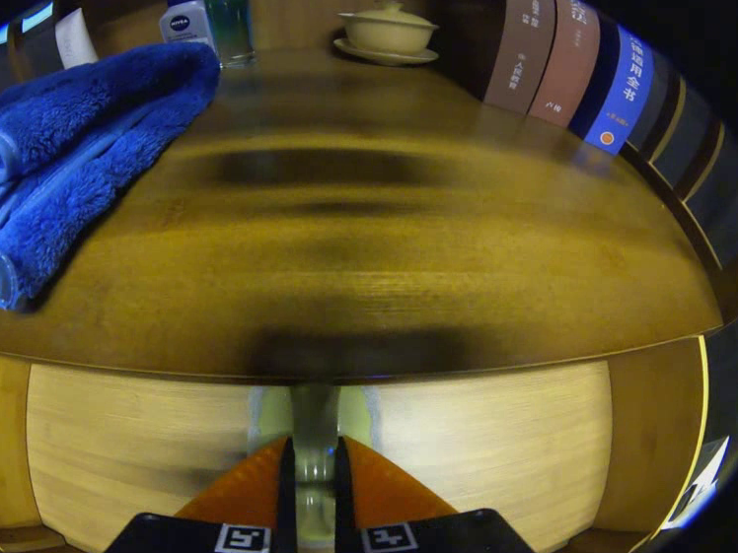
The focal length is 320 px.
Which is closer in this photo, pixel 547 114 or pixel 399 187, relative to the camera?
pixel 399 187

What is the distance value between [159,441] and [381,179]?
201 millimetres

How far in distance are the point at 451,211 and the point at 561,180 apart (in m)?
0.087

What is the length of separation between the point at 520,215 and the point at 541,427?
17.2 cm

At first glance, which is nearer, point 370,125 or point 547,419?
point 370,125

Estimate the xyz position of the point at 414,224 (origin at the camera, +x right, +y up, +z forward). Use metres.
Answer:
(0.017, 0.022, 0.114)

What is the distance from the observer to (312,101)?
159 mm

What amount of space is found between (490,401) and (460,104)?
219 millimetres

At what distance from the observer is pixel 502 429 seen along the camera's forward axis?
0.590ft

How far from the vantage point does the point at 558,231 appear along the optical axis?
123 mm

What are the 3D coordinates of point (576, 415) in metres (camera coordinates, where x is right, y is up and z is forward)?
(0.170, -0.114, 0.191)

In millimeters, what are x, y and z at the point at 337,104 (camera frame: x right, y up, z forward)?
(-13, 112, 158)

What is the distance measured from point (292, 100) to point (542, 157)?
147 mm

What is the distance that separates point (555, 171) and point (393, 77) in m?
0.133

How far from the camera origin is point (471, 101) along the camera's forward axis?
0.183m

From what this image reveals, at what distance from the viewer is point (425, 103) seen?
17.0 centimetres

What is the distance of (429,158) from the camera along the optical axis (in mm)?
136

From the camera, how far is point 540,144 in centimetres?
16.5

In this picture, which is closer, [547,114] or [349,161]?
[349,161]

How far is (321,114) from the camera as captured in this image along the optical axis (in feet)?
0.493

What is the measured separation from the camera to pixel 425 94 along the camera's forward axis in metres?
0.179
